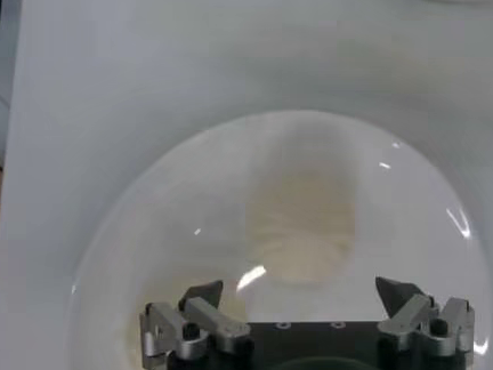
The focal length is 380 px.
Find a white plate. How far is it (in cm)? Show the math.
Pixel: (171, 240)
Endpoints: (84, 259), (481, 252)
Span in pixels = √((481 − 84)² + (259 − 252)²) = 397 px
Physical span ≈ 29.2 cm
Depth = focal length × physical span ÷ span in pixels = 380 × 29.2 ÷ 397 = 27.9 cm
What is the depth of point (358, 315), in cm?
29.7
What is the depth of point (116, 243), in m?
0.243
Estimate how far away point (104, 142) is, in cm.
25.9
